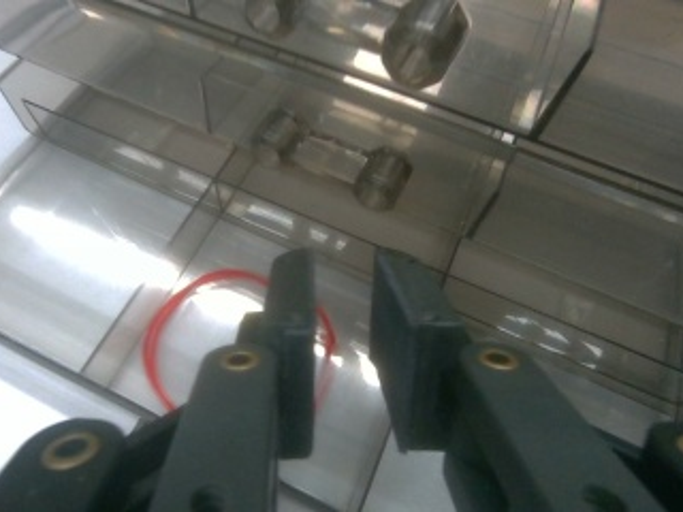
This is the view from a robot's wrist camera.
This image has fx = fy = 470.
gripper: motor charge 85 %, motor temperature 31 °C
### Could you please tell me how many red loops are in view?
There is one red loop in view.

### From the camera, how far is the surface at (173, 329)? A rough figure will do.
13 centimetres

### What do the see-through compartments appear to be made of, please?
They appear to be made of clear plastic.

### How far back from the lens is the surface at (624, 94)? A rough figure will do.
8 centimetres

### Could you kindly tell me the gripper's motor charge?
The gripper's motor charge is 85 %.

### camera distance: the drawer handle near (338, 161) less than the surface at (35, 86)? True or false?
true

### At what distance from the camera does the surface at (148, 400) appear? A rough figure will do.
12 centimetres

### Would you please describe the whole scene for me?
A dark two-fingered gripper reaches in from the bottom of the view, with its fingers apart. Beyond it are transparent compartments with knob-like handles, and a thin red loop can be seen near the left finger. Bright reflections shine off the smooth surfaces.

